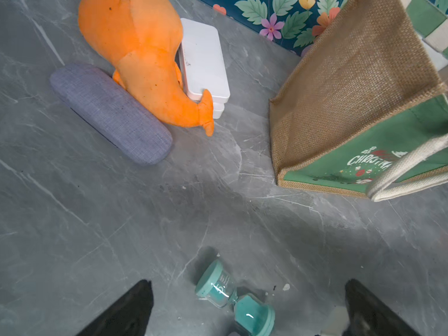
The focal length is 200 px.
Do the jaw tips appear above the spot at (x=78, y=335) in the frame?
Yes.

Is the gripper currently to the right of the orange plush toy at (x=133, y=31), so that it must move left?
Yes

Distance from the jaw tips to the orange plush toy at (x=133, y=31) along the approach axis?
Roughly 9.2 in ahead of the tips.

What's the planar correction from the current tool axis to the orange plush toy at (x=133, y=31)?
You'd move 5.8 in to the left and 5.1 in up.

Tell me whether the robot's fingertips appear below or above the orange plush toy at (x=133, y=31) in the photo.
In the photo, the robot's fingertips are below the orange plush toy at (x=133, y=31).

